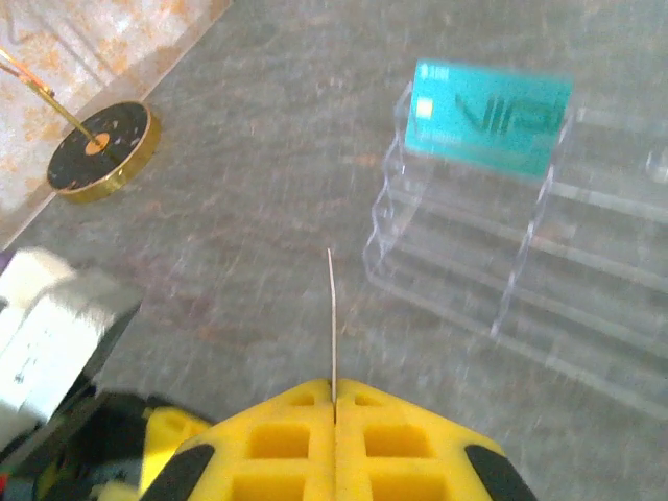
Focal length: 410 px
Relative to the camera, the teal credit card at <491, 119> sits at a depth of 24 centimetres.
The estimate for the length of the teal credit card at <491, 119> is 9 centimetres.
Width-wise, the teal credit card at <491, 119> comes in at 6 centimetres.
